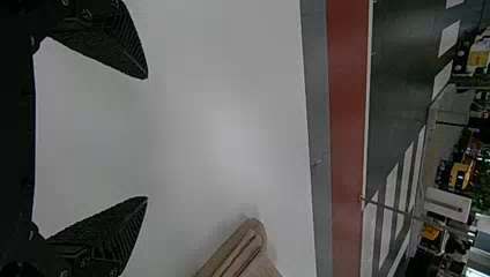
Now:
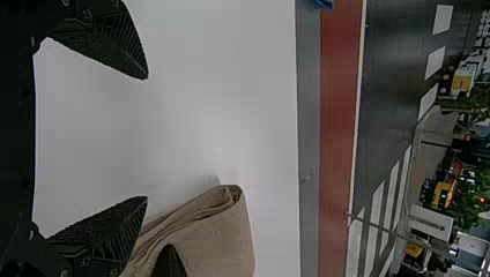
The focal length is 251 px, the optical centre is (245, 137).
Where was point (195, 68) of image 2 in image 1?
[190, 28]
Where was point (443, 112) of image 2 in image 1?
[458, 91]
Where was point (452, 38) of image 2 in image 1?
[467, 11]
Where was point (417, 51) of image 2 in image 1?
[430, 27]
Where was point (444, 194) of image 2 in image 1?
[461, 175]
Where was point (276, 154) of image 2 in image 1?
[284, 125]
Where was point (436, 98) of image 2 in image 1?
[450, 76]
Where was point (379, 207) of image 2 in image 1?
[394, 189]
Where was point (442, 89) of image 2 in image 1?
[456, 66]
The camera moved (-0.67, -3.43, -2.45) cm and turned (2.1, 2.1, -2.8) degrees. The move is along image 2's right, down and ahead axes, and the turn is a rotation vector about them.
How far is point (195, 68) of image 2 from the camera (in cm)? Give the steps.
Same point in image 1: (190, 28)
Lens distortion: small
Corrected for the turn = (190, 28) rotated by (-2.1, -2.1, 2.8) degrees = (186, 35)
Disparity in y = 35 − 68 = -33 px
Pixels from centre = 35 − 137 = -102 px
Depth = (focal length × move down − pixels from centre × move ahead) ÷ disparity = (251 × (-3.43) − (-102) × (-2.45)) ÷ (-33) = (-860.93 − 249.9) ÷ (-33) = -1110.83 ÷ (-33) = 33.7 cm
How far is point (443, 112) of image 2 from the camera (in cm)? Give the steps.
Same point in image 1: (458, 91)
Lens distortion: small
Corrected for the turn = (458, 91) rotated by (-2.1, -2.1, 2.8) degrees = (443, 112)
Disparity in x = 443 − 443 = 0 px, too small to triangulate
Depth ≈ 734.6 cm
